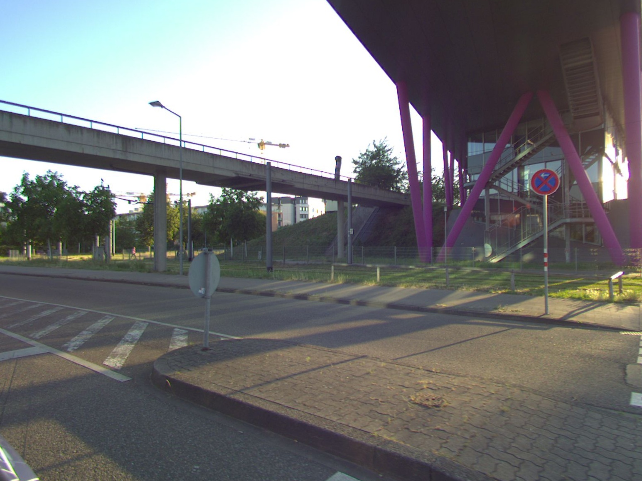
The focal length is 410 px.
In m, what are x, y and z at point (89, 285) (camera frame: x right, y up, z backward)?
(-10.07, -1.90, -18.19)

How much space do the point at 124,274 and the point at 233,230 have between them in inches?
741

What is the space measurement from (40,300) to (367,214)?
140 ft

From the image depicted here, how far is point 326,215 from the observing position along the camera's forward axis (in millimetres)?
54084

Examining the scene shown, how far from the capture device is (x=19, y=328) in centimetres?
774

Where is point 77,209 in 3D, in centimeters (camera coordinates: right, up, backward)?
(-1806, 223, -3104)

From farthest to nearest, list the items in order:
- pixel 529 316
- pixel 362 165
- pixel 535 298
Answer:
pixel 362 165
pixel 535 298
pixel 529 316

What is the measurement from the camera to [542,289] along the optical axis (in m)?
13.3

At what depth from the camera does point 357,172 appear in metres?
55.5

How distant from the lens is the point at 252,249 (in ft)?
171

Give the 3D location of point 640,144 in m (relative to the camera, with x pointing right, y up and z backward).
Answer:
(16.50, 4.82, -21.22)

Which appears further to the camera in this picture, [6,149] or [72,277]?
[72,277]

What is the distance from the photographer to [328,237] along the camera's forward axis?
157ft

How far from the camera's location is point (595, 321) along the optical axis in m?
8.48

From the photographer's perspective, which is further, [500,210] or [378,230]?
[378,230]

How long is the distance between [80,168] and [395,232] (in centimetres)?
2752

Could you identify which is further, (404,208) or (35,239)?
(404,208)

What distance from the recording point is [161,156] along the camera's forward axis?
23.3 m

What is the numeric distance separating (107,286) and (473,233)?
101 feet

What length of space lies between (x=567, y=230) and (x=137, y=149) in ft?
93.3

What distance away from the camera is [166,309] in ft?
34.2

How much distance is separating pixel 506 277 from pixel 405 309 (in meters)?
10.7

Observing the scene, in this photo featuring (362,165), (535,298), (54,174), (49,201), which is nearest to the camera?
(535,298)
